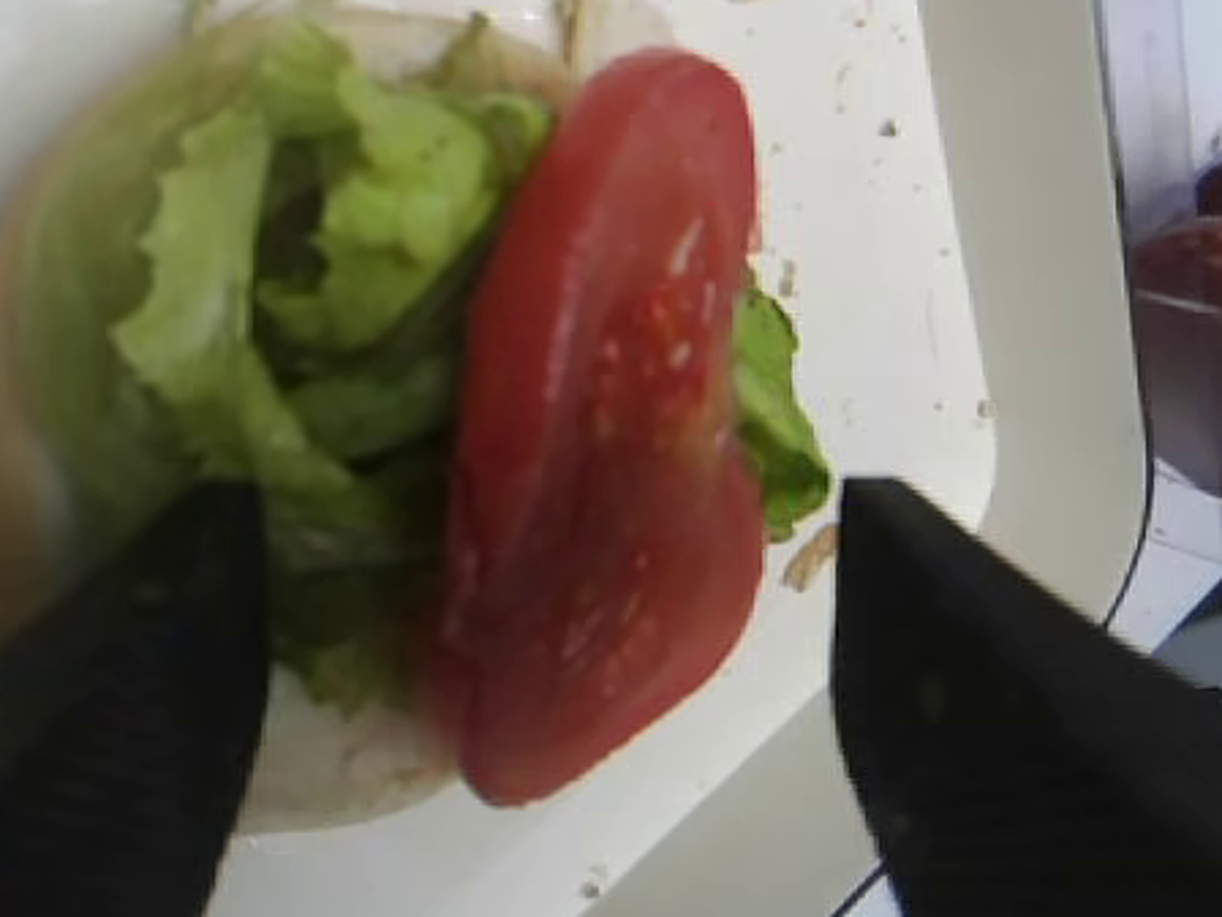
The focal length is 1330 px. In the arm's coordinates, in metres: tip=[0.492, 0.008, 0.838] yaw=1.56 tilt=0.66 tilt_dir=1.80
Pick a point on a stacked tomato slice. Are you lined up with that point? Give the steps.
Stacked tomato slice: pixel (600, 428)
Going straight down, the gripper lands at: (542, 568)
Error right in the image ≈ 0.008 m
Error up in the image ≈ 0.012 m
Image right, in the arm's axes = (cos(yaw), sin(yaw)) = (cos(1.56), sin(1.56)) = (0.011, 1.000)
Image up, in the arm's axes = (-sin(yaw), cos(yaw)) = (-1.000, 0.011)
Move = error right × image right + error up × image up = 0.008 × (0.011, 1.000) + 0.012 × (-1.000, 0.011) = (-0.012, 0.008) m
New position = tip + move = (0.492, 0.008) + (-0.012, 0.008) = (0.480, 0.016) m
Length of the move = √((-0.012)² + 0.008²) = 0.014 m
Lined up (within 0.02 m)? 0.014 < 0.02, so yes
